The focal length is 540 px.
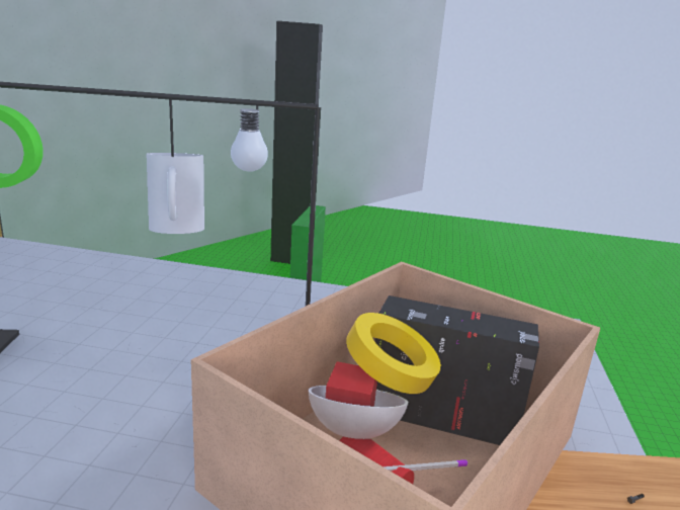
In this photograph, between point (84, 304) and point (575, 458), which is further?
point (84, 304)

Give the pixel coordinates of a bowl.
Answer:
[357, 415]

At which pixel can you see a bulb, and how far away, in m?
(249, 143), 0.698 m

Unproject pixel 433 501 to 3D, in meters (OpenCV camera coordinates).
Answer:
(0.069, 0.182, 0.401)

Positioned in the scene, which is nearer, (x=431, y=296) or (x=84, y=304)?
(x=431, y=296)

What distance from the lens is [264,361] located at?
641 millimetres

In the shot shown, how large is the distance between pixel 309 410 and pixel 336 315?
13.7 cm

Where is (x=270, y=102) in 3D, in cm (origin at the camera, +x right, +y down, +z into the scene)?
(-8.9, -19.6, 70.3)

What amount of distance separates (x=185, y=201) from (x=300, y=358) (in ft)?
0.866

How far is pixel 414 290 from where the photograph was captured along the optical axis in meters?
0.845

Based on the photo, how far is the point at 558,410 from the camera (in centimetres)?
60.5

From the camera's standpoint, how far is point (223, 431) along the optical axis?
551mm

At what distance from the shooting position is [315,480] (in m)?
0.478

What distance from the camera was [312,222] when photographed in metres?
0.763

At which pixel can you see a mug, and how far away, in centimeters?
(180, 192), 73.9 centimeters

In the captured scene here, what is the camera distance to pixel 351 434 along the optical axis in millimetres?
578

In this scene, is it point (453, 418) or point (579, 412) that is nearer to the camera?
point (453, 418)

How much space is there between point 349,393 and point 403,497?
177 mm

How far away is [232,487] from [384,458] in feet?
0.533

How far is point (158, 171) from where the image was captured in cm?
73.2
